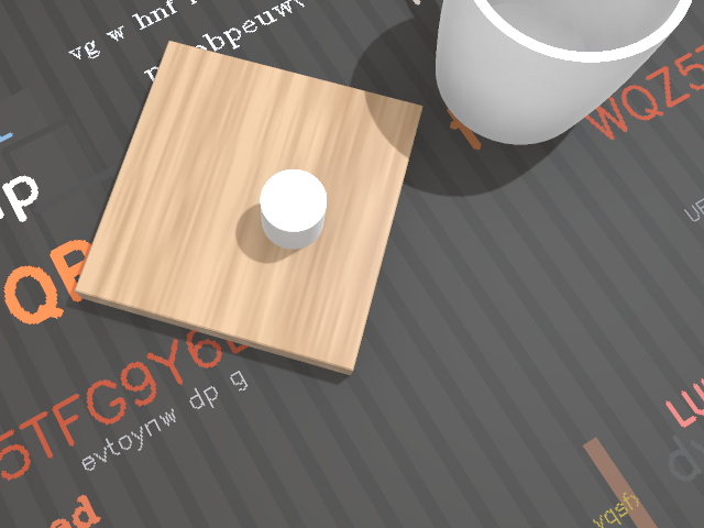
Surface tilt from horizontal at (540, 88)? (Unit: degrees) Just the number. 88
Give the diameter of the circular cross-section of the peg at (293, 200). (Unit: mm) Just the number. 23
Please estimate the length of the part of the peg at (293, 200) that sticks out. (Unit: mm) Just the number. 19
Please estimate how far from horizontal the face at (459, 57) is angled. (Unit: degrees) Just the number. 86
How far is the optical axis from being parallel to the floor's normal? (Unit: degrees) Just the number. 17
